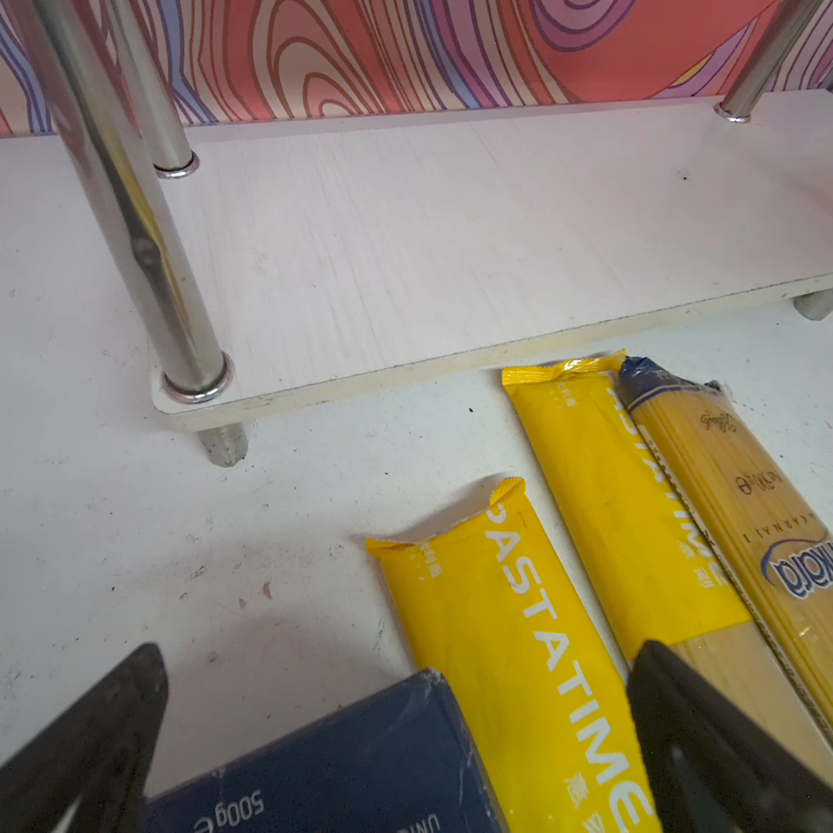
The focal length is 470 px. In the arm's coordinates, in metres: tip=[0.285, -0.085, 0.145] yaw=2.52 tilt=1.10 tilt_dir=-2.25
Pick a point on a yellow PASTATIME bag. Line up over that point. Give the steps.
Yellow PASTATIME bag: pixel (666, 594)
Going straight down, the gripper lands at: (372, 709)
Offset right in the picture ≈ 0.139 m
Offset up in the picture ≈ 0.047 m
Picture right, in the arm's axes = (cos(yaw), sin(yaw)) = (cos(2.52), sin(2.52)) = (-0.813, 0.582)
Picture up, in the arm's axes = (-sin(yaw), cos(yaw)) = (-0.582, -0.813)
Move = offset right × picture right + offset up × picture up = 0.139 × (-0.813, 0.582) + 0.047 × (-0.582, -0.813) = (-0.140, 0.043) m
New position = tip + move = (0.285, -0.085) + (-0.140, 0.043) = (0.145, -0.042) m
Distance to move = √((-0.140)² + 0.043²) = 0.146 m
Lined up before moving (within 0.02 m)? 0.146 ≥ 0.02, so no
